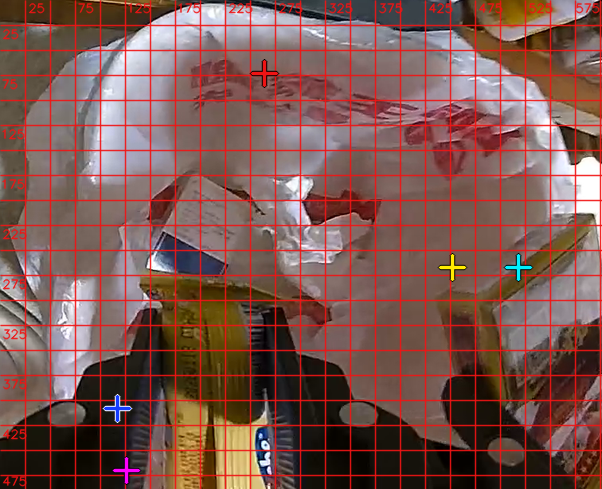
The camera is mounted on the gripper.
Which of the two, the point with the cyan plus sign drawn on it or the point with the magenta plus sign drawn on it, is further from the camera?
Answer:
The point with the cyan plus sign drawn on it.
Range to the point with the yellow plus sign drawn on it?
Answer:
It's 282 mm away.
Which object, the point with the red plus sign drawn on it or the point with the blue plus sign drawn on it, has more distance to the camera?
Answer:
The farther one is the point with the red plus sign drawn on it.
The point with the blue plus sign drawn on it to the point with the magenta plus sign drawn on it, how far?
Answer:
Straight line: 13 mm.
